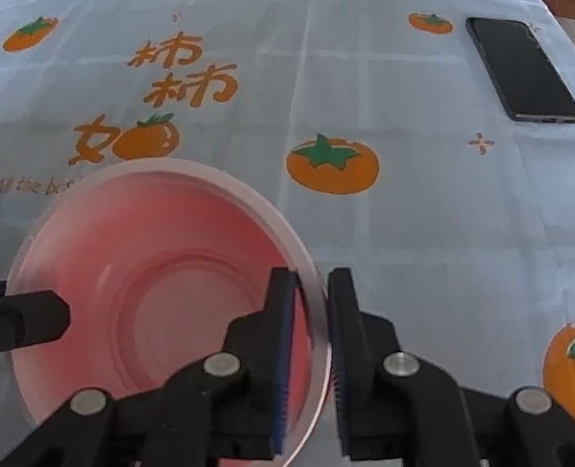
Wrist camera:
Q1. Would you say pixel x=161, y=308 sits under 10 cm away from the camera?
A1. no

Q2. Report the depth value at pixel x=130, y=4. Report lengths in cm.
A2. around 47.6 cm

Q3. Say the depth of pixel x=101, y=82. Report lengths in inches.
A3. around 14.9 in

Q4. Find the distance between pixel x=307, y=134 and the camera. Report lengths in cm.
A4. around 31.2 cm

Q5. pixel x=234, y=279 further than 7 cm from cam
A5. yes

